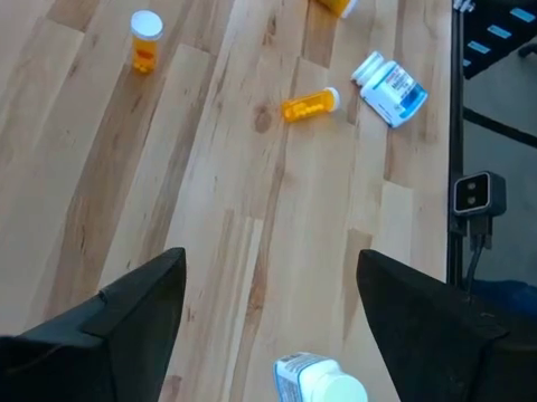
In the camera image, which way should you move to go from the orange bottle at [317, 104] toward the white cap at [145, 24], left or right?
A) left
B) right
A)
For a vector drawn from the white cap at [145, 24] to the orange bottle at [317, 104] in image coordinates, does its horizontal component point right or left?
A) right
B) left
A)
